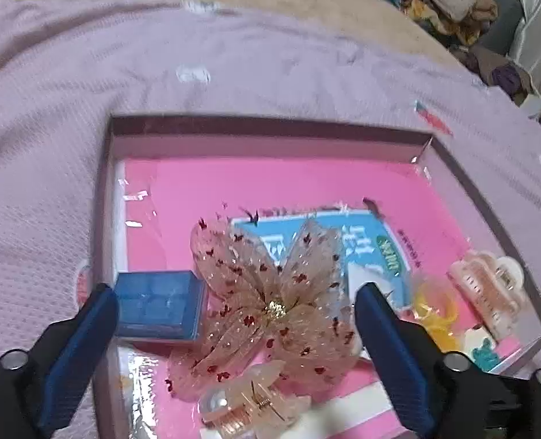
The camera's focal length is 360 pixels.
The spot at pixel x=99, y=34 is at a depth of thirty-three centimetres.
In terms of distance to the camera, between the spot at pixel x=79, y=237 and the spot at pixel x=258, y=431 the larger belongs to the spot at pixel x=79, y=237.
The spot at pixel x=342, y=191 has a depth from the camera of twenty-eight centimetres.
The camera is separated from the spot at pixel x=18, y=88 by twenty-four centimetres.
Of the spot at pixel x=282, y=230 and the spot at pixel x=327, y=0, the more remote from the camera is the spot at pixel x=327, y=0.
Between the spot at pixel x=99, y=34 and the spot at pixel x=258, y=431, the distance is forty-one centimetres.
